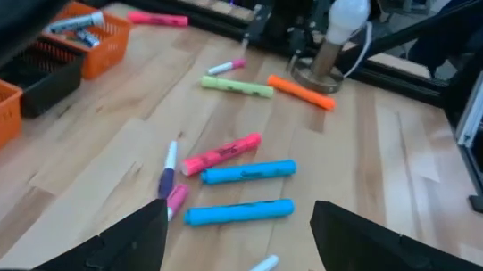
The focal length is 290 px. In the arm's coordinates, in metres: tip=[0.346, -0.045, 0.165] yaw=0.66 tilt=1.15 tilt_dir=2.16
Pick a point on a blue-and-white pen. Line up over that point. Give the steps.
Blue-and-white pen: pixel (166, 178)
Where the gripper would land: below the image
Offset right in the image ≈ -0.043 m
Offset up in the image ≈ 0.154 m
Image right, in the arm's axes = (cos(yaw), sin(yaw)) = (cos(0.66), sin(0.66)) = (0.790, 0.613)
Image up, in the arm's axes = (-sin(yaw), cos(yaw)) = (-0.613, 0.790)
Move = offset right × image right + offset up × image up = -0.043 × (0.790, 0.613) + 0.154 × (-0.613, 0.790) = (-0.128, 0.095) m
New position = tip + move = (0.346, -0.045) + (-0.128, 0.095) = (0.218, 0.050) m
Length of the move = √((-0.128)² + 0.095²) = 0.159 m
Lined up before moving (within 0.02 m)? 0.159 ≥ 0.02, so no
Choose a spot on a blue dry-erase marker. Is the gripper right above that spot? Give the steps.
Blue dry-erase marker: pixel (260, 170)
Where the gripper would land: below the image
Offset right in the image ≈ 0.066 m
Offset up in the image ≈ 0.178 m
Image right, in the arm's axes = (cos(yaw), sin(yaw)) = (cos(0.66), sin(0.66)) = (0.790, 0.613)
Image up, in the arm's axes = (-sin(yaw), cos(yaw)) = (-0.613, 0.790)
Move = offset right × image right + offset up × image up = 0.066 × (0.790, 0.613) + 0.178 × (-0.613, 0.790) = (-0.057, 0.181) m
New position = tip + move = (0.346, -0.045) + (-0.057, 0.181) = (0.289, 0.136) m
Length of the move = √((-0.057)² + 0.181²) = 0.190 m
Lined up (within 0.02 m)? 0.190 ≥ 0.02, so no
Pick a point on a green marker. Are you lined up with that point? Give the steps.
Green marker: pixel (253, 89)
Where the gripper would land: below the image
Offset right in the image ≈ 0.074 m
Offset up in the image ≈ 0.360 m
Image right, in the arm's axes = (cos(yaw), sin(yaw)) = (cos(0.66), sin(0.66)) = (0.790, 0.613)
Image up, in the arm's axes = (-sin(yaw), cos(yaw)) = (-0.613, 0.790)
Move = offset right × image right + offset up × image up = 0.074 × (0.790, 0.613) + 0.360 × (-0.613, 0.790) = (-0.162, 0.330) m
New position = tip + move = (0.346, -0.045) + (-0.162, 0.330) = (0.184, 0.285) m
Length of the move = √((-0.162)² + 0.330²) = 0.368 m
Lined up (within 0.02 m)? 0.368 ≥ 0.02, so no
